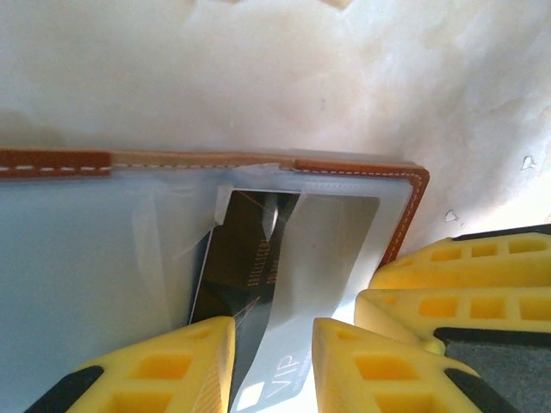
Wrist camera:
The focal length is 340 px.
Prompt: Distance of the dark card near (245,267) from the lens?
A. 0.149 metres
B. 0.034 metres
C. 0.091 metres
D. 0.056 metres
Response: C

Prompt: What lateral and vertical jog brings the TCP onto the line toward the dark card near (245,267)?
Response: left 0.007 metres; up 0.018 metres

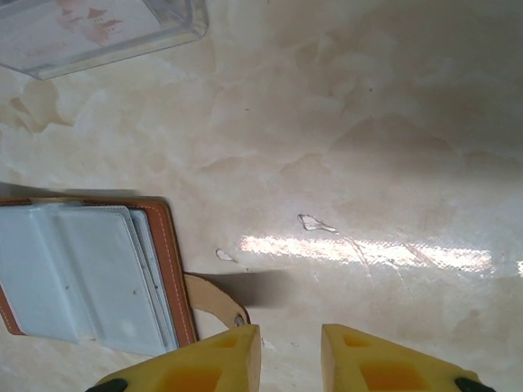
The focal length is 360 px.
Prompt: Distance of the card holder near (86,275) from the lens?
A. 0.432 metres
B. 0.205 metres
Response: B

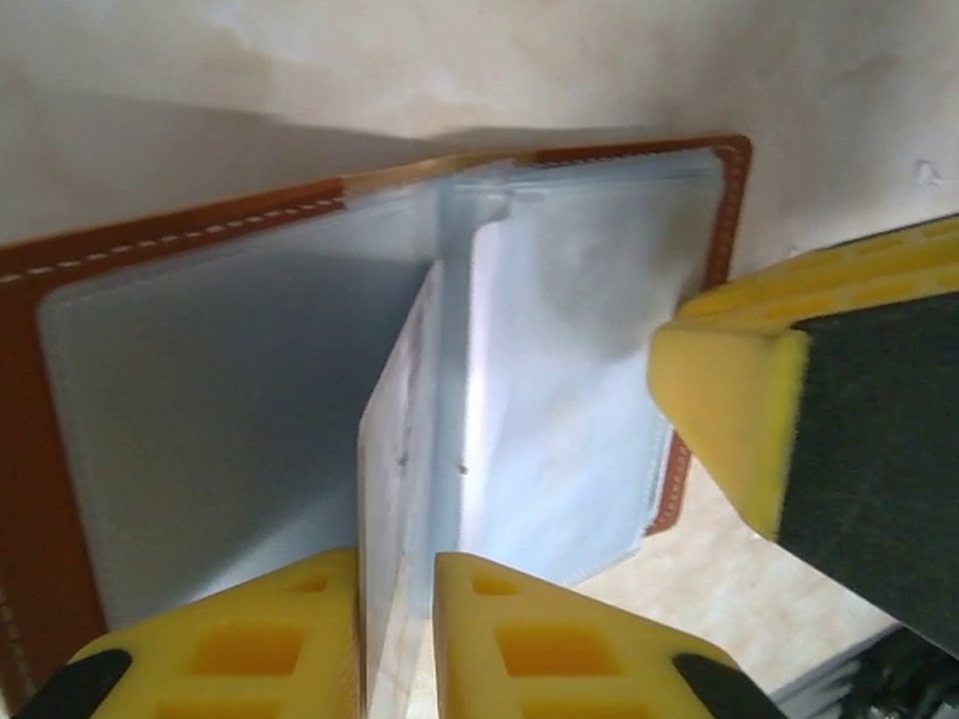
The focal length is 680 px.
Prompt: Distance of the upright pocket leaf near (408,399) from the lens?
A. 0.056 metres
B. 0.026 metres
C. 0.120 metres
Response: C

